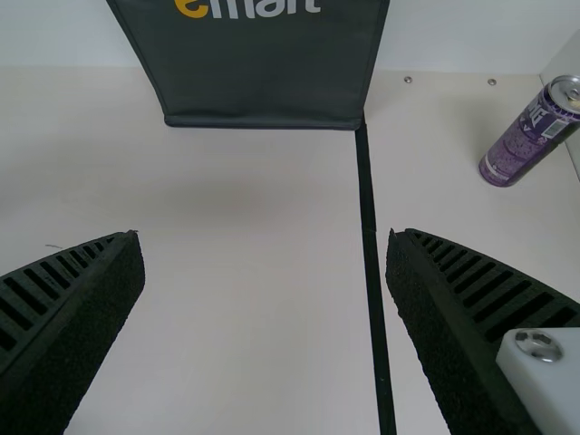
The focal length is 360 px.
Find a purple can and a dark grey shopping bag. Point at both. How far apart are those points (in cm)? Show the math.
Purple can: at (546, 122), depth ≈ 38.4 cm
Dark grey shopping bag: at (240, 63), depth ≈ 43.1 cm
Gap in the image plane ≈ 35.1 cm
Depth gap = 43.1 − 38.4 = 4.7 cm
Total distance = √(gap in the image plane² + depth gap²) = √(35.1² + 4.7²) = 35.4 cm
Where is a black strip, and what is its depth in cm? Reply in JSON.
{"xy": [381, 389], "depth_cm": 38.7}
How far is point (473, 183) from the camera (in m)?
0.502
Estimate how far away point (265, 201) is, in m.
0.483
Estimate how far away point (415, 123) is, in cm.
54.6
